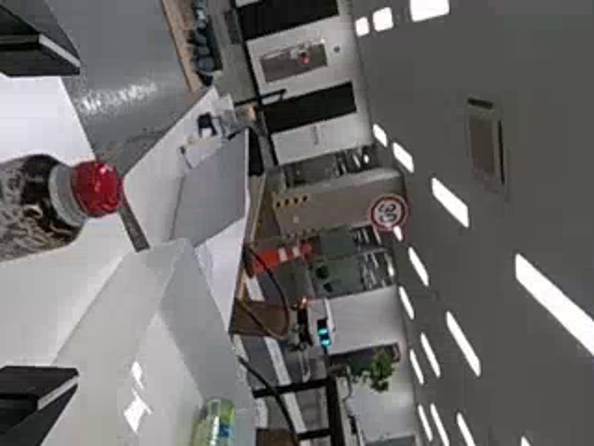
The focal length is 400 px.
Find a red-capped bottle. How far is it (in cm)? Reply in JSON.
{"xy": [17, 207], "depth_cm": 24.4}
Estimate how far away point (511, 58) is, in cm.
316.8
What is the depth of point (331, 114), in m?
9.44
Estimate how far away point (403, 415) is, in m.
7.90
